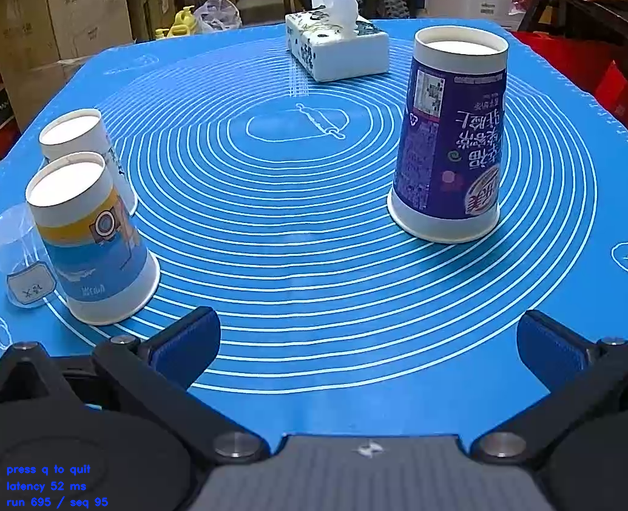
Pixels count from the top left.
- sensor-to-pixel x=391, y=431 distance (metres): 0.203
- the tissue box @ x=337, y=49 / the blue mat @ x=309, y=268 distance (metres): 0.285
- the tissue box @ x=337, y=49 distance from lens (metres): 0.453
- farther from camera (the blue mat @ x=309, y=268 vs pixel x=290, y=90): pixel x=290, y=90
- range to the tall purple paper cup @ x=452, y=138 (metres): 0.243
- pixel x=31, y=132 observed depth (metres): 0.463
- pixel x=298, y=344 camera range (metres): 0.243
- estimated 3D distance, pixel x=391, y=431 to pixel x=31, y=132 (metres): 0.515
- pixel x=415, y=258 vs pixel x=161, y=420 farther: pixel x=415, y=258
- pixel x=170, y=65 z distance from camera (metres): 0.564
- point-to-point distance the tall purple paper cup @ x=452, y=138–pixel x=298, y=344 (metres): 0.144
